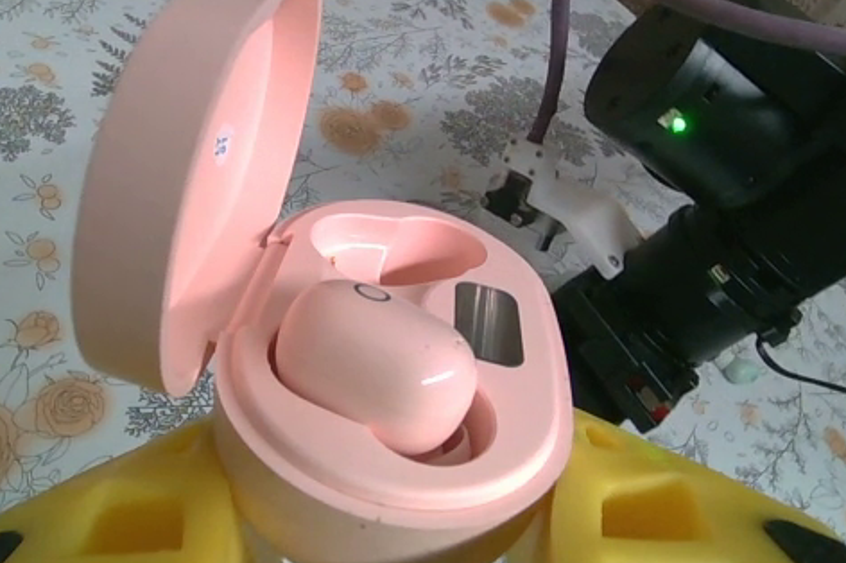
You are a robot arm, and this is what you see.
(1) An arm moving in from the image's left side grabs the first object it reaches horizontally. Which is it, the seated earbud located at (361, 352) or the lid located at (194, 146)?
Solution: the lid
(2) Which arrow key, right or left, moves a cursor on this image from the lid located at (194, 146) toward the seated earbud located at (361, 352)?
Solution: right
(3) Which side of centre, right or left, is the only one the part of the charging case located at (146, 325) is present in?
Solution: left
